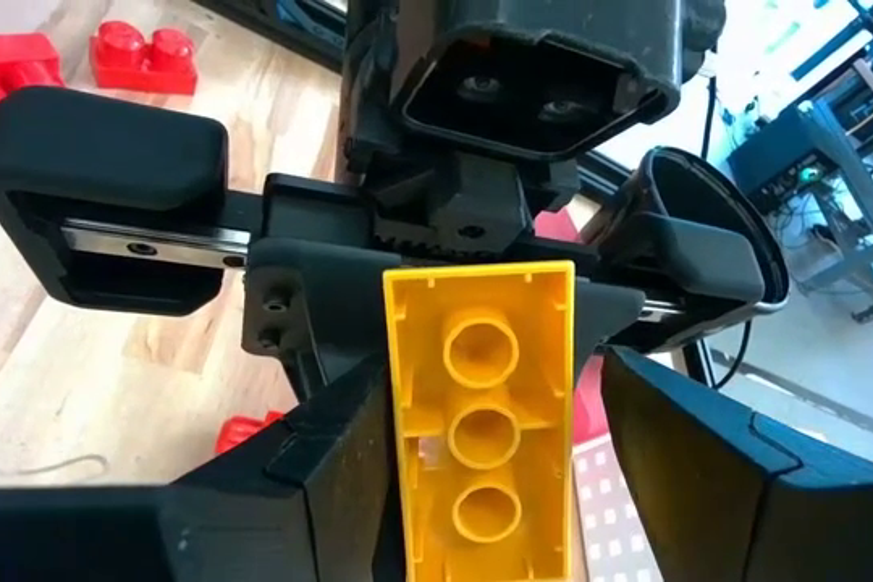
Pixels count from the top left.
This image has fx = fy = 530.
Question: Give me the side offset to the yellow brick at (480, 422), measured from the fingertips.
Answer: left by 0.7 cm

